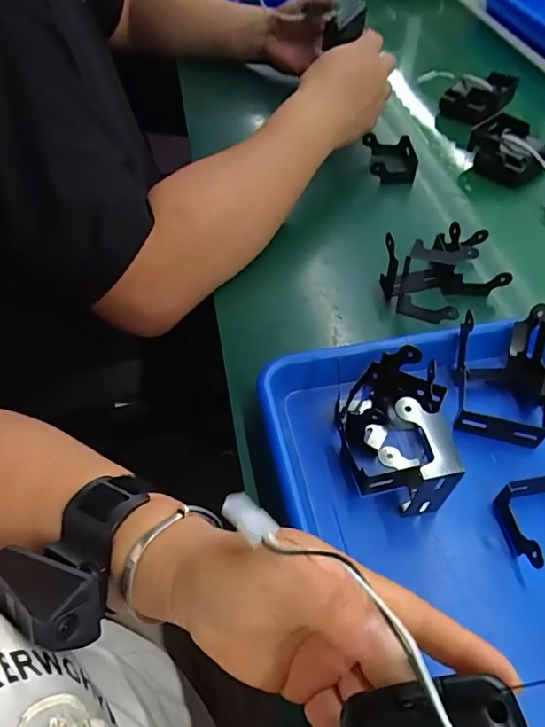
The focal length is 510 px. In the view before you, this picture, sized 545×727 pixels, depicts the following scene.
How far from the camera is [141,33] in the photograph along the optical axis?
30.06 inches

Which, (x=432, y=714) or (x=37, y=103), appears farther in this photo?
(x=37, y=103)

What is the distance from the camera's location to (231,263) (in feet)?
1.493

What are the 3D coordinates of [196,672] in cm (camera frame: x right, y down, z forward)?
(-7.2, 29.4, 45.5)

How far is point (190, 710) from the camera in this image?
36.5cm

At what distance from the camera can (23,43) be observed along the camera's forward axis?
0.453 meters

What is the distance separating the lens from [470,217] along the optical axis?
0.586 metres

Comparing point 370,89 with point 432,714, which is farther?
point 370,89

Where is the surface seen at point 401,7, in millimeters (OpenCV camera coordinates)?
(268, -731, 1120)

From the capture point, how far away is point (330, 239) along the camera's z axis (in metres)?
0.582

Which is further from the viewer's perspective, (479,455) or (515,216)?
(515,216)

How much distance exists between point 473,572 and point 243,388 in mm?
206

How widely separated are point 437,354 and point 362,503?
142 mm

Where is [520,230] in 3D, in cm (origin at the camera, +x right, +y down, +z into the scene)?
(27.5, -14.4, 57.5)

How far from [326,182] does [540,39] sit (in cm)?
46.6

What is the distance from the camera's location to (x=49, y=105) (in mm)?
533

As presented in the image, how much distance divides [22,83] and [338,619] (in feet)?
1.889

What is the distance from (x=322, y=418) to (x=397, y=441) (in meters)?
0.060

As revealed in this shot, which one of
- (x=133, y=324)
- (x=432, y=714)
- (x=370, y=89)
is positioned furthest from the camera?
(x=370, y=89)

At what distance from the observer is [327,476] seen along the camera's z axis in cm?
34.8

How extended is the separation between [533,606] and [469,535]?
0.052 m

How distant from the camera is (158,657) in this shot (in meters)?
0.391

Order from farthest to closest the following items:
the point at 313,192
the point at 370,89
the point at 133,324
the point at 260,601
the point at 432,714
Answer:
the point at 313,192, the point at 370,89, the point at 133,324, the point at 260,601, the point at 432,714
